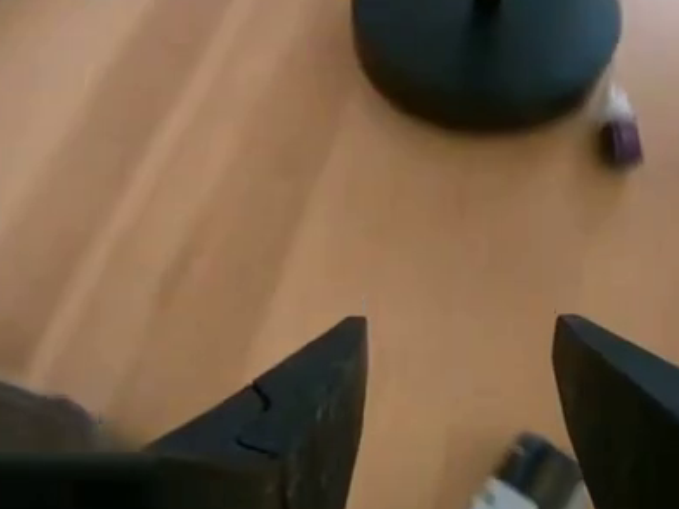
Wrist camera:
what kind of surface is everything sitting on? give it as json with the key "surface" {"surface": "light brown wood"}
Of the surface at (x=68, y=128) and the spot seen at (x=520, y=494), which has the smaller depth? the spot seen at (x=520, y=494)
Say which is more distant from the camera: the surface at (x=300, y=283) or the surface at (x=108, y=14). the surface at (x=108, y=14)
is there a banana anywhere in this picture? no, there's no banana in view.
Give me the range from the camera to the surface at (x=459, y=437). about 23.9 cm
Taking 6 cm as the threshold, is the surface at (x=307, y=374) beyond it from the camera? yes
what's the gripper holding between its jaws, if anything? nothing, the jaws are open
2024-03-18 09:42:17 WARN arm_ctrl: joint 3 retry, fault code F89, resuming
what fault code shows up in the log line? the fault code in the log is F89.
